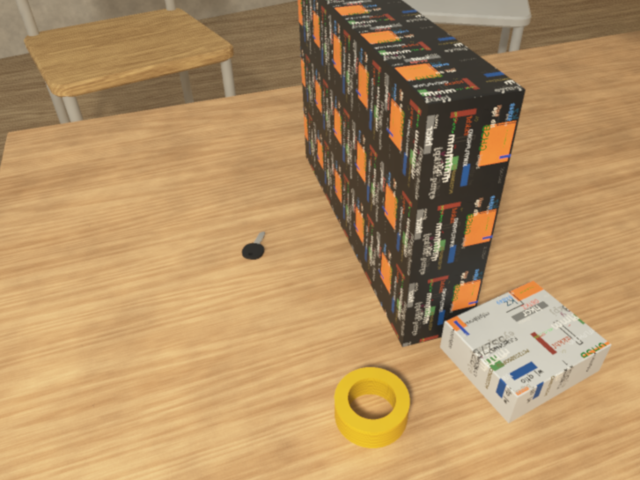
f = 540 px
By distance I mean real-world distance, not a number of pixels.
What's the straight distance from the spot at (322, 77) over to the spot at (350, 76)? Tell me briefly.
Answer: Close to 8.8 cm.
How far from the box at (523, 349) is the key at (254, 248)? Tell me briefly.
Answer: 25.0 cm or so.
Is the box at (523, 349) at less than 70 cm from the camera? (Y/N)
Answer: Y
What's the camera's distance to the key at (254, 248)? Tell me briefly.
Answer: 50.3 cm.
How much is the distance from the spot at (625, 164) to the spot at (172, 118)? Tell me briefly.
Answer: Around 55.9 cm.
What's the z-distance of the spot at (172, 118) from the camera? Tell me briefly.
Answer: It's 72.0 cm away.
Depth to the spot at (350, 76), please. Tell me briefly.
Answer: I'd say 40.6 cm.
